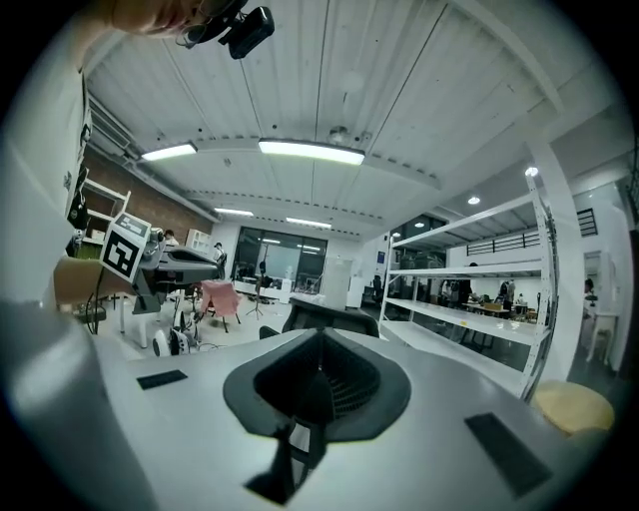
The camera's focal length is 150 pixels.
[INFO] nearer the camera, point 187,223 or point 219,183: point 219,183
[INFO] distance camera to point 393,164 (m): 1.8
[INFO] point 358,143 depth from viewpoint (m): 1.6
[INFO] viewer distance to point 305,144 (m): 1.4
